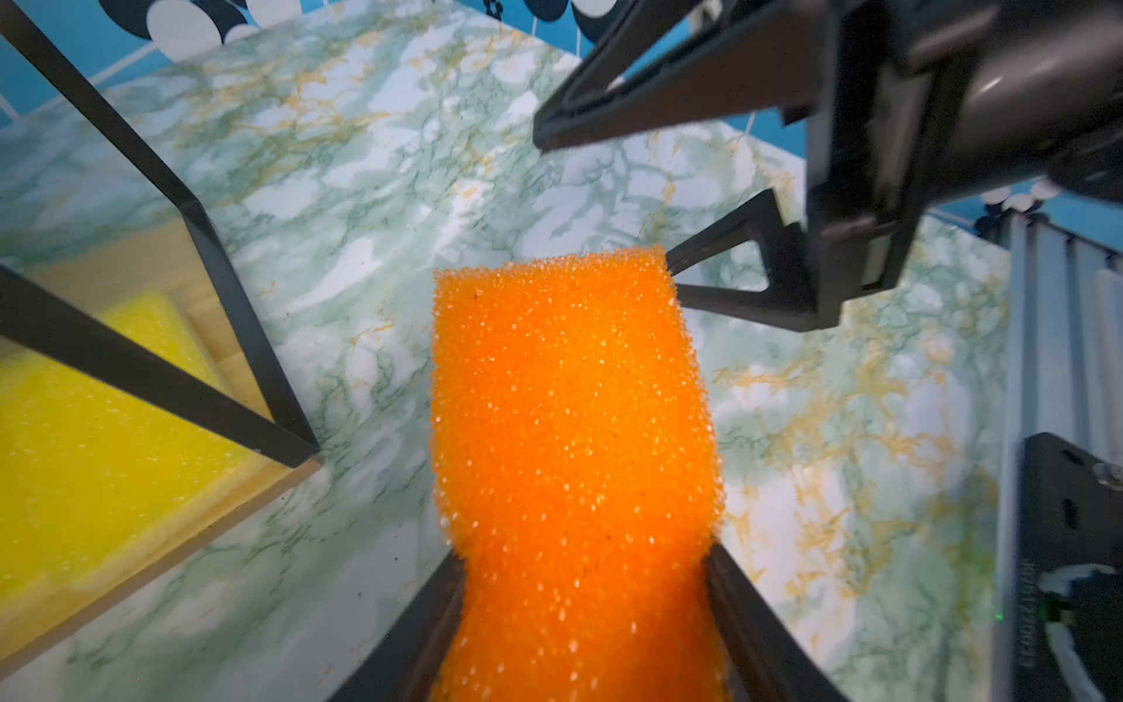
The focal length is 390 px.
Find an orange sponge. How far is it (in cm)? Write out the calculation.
Pixel: (579, 461)
Endpoints: (436, 475), (719, 474)
Span in pixels = sqrt((719 - 436)**2 + (475 - 474)**2) = 283 px
Real span ~ 6.2 cm
Depth = focal length * real span / span in pixels = 390 * 6.2 / 283 = 8.5 cm
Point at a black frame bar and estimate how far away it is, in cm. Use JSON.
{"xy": [123, 364], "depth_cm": 10.7}
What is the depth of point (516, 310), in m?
0.104
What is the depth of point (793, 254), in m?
0.174
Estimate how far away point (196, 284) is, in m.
0.233
